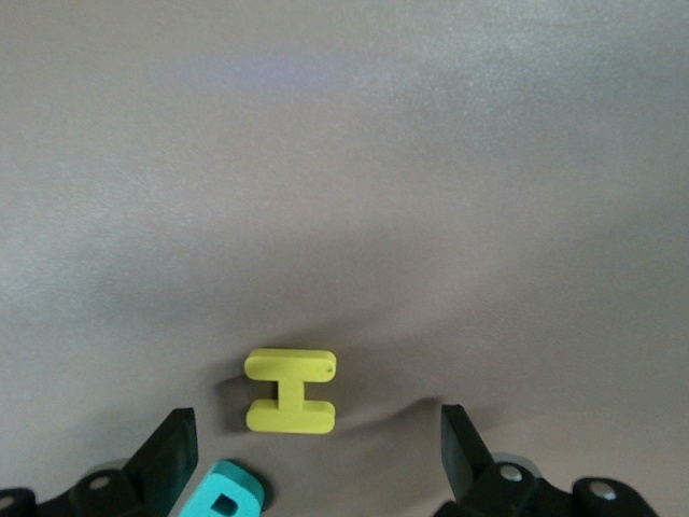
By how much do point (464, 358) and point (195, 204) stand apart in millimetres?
109

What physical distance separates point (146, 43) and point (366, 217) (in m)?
0.090

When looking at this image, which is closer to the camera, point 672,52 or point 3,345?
point 672,52

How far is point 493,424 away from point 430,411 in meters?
0.025

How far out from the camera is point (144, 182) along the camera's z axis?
14.1cm

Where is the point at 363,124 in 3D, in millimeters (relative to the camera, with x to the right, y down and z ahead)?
(5, -44, 135)

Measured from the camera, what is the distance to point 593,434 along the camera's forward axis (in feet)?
0.510

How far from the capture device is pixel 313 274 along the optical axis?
0.479 feet

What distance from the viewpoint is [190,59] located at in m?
0.133

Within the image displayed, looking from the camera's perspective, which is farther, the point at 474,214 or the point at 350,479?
the point at 350,479

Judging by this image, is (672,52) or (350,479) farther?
(350,479)

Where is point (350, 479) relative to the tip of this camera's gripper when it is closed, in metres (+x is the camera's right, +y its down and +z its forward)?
(0.012, 0.026, -0.001)

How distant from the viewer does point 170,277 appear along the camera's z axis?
0.148 m

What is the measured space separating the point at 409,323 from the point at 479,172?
57 mm

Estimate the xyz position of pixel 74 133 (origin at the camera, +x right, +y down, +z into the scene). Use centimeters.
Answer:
(-9.1, -4.3, 13.8)

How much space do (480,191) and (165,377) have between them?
132 mm

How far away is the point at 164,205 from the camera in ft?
0.467

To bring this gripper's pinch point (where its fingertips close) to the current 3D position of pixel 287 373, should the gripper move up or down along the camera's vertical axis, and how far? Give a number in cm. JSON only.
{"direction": "up", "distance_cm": 2.1}

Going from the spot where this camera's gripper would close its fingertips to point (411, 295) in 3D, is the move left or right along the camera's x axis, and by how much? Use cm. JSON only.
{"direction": "right", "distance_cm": 3.4}

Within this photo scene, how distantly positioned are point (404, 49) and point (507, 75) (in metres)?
0.034

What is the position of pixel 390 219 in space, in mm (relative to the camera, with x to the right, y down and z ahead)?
(15, -14, 142)

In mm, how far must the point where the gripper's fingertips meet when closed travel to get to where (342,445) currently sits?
15

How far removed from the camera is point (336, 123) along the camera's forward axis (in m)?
0.136

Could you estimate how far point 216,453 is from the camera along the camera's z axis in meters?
0.162

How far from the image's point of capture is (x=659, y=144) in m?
0.134
